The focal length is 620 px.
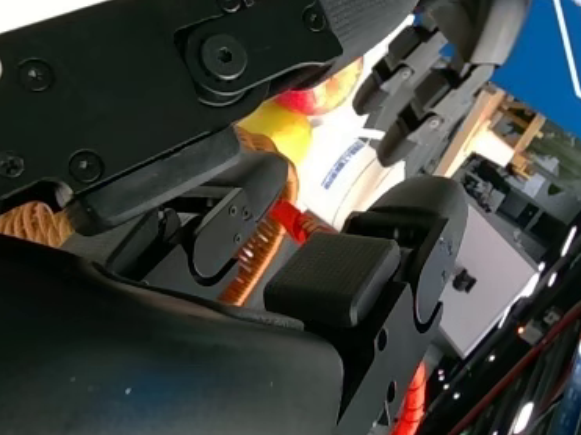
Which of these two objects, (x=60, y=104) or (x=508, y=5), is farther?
(x=508, y=5)

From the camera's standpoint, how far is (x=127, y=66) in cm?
7.7

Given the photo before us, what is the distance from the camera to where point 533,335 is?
529.4 cm

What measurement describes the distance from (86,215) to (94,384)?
0.071ft

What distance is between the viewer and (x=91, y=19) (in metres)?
0.07

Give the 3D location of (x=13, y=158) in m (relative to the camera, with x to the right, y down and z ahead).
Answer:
(-0.031, -0.007, 0.071)

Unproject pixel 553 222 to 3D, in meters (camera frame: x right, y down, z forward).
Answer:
(2.734, 0.059, 6.226)

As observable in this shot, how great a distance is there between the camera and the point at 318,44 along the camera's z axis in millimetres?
88

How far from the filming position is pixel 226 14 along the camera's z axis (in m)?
0.08

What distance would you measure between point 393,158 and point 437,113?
0.178 ft

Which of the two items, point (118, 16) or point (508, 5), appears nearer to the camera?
point (118, 16)

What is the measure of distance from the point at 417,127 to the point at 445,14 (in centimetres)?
7.8

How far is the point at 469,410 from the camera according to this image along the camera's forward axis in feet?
17.94

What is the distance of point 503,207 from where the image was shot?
6345 mm

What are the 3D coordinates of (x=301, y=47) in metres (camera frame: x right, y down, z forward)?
(0.002, -0.024, 0.087)

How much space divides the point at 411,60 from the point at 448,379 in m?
5.69

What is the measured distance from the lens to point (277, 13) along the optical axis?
3.38 inches

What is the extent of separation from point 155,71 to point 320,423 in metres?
0.05

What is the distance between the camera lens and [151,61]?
0.08m

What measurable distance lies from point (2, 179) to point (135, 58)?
0.069ft
